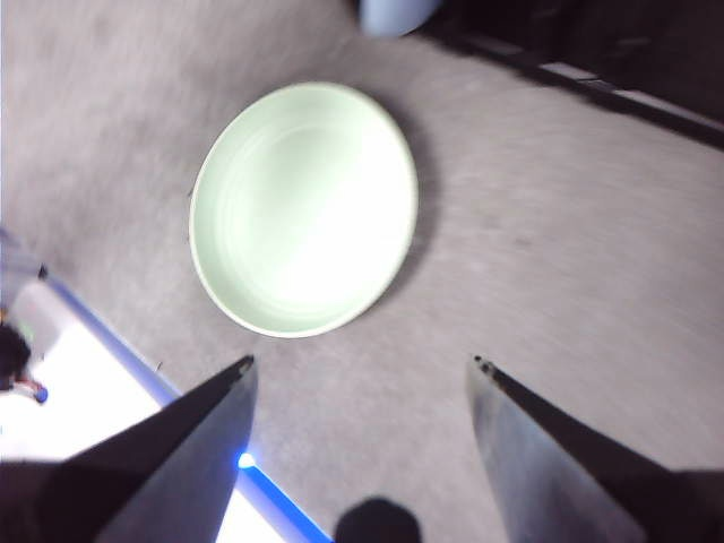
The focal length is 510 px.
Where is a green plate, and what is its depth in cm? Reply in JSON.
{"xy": [303, 206], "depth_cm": 41.6}
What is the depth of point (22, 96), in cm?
58.2
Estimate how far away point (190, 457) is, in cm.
8.9
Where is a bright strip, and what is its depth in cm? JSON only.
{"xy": [103, 386], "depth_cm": 47.8}
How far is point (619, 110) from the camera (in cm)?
33.0
